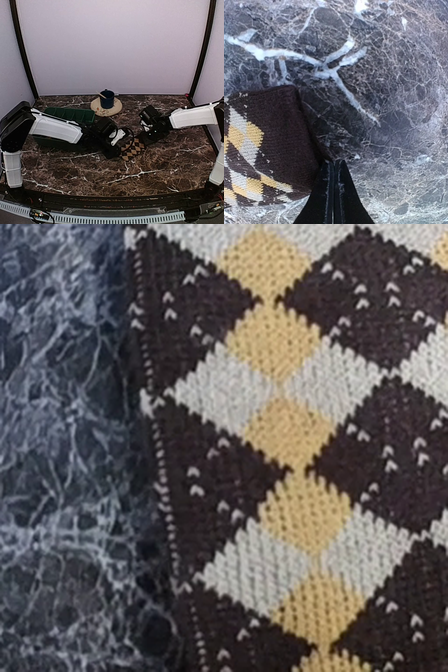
The actual distance between point (417, 637) and point (343, 319) is close to 57 mm.
The photo places the sock at (358, 378) at a depth of 102 mm.
From the look of it, point (165, 648) is 109 mm from the camera.
In camera coordinates, point (104, 492) has a depth of 113 mm.
Looking through the camera, point (343, 319) is about 104 mm away.
Point (417, 637) lies at roughly 94 mm from the camera.
The camera is separated from point (128, 378) by 115 mm.
